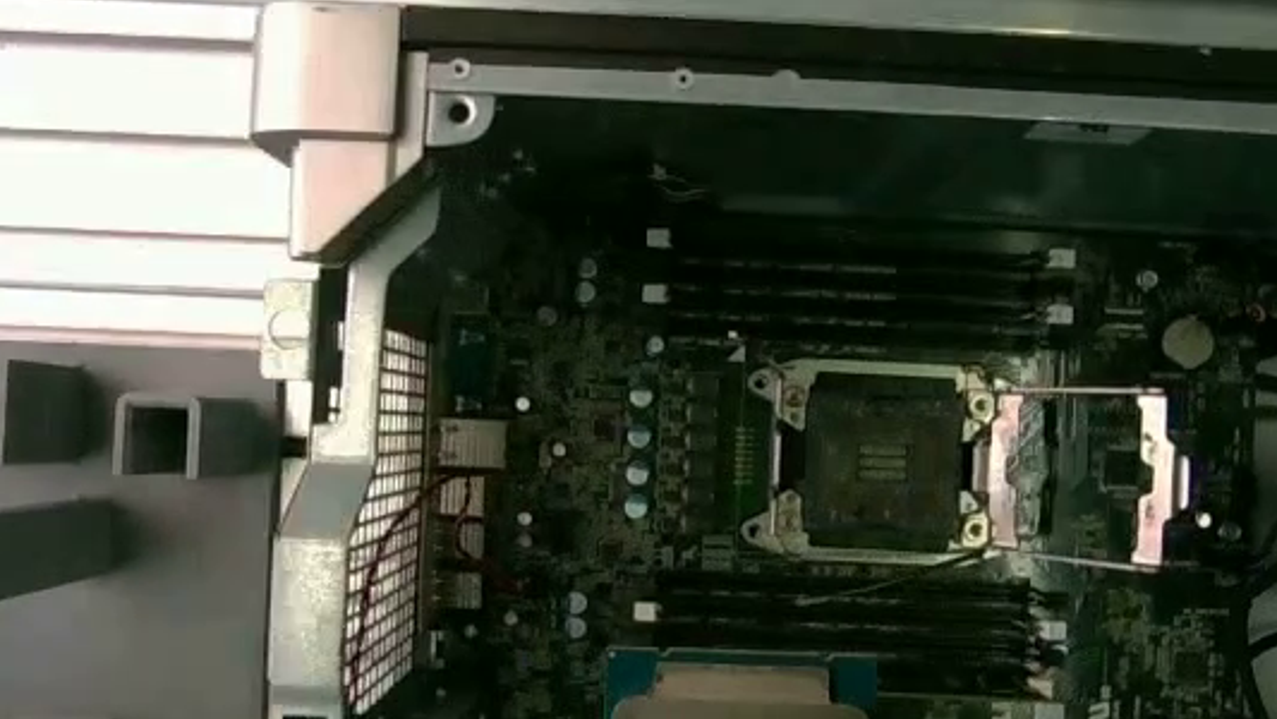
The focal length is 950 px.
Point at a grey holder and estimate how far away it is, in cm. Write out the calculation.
Location: (188, 434)
Edge pixels: (116, 433), (257, 438)
Apparent span = sqrt((257 - 116)**2 + (438 - 433)**2) = 141 px
True span ~ 5.0 cm
Depth = focal length * true span / apparent span = 950 * 5.0 / 141 = 33.7 cm
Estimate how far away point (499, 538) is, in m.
0.35
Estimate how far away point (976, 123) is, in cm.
21.8
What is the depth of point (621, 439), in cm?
35.7
